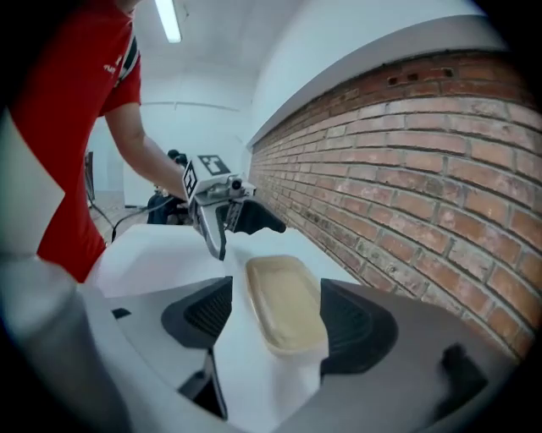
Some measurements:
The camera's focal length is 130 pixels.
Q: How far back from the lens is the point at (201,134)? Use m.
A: About 1.988 m.
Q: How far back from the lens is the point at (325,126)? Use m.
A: About 0.543 m.
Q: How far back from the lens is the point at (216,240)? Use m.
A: About 0.153 m.
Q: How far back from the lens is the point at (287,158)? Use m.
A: About 0.923 m.
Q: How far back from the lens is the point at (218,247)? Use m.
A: About 0.147 m.
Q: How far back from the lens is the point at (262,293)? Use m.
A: About 0.207 m.
